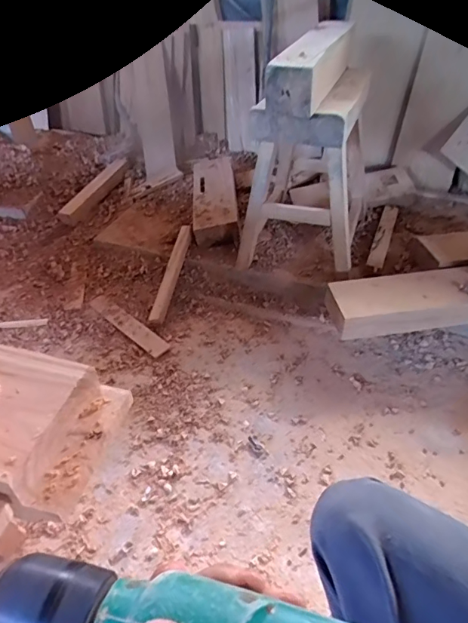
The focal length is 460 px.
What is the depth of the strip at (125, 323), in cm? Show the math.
Endpoints: (95, 297), (165, 353)
True size ≈ 26.8 cm
Size in pixels = √((165 − 95)² + (353 − 297)²) = 90 px
Distance from the camera = focal length × true size ÷ size in pixels = 460 × 26.8 ÷ 90 = 137.0 cm
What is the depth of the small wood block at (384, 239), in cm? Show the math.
Endpoints: (393, 206), (373, 272)
True size ≈ 21.3 cm
Size in pixels = √((393 − 373)² + (272 − 206)²) = 69 px
Distance from the camera = focal length × true size ÷ size in pixels = 460 × 21.3 ÷ 69 = 142.0 cm
